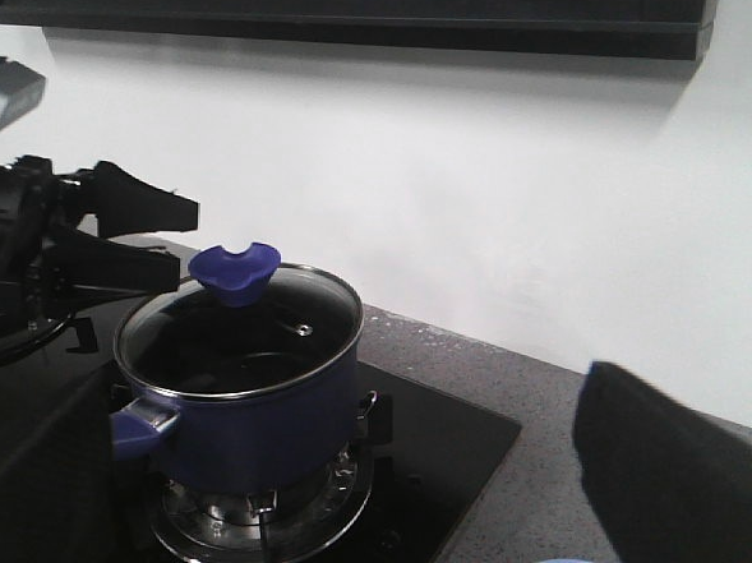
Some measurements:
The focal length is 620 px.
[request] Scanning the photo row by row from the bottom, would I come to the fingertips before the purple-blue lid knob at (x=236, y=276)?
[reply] Yes.
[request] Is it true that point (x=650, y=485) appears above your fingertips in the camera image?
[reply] No.
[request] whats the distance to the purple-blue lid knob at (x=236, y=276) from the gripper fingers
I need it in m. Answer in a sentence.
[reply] That's about 0.298 m.
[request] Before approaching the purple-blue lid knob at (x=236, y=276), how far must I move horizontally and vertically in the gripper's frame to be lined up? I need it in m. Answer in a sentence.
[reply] It's 0.069 m to the left and 0.092 m down.
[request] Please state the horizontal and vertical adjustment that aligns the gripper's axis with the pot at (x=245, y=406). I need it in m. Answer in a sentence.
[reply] The alignment correction needed for the pot at (x=245, y=406) in the tool frame is 0.057 m to the left and 0.145 m down.
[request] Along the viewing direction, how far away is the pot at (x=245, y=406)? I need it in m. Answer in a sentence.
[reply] It's roughly 0.363 m from the lens.
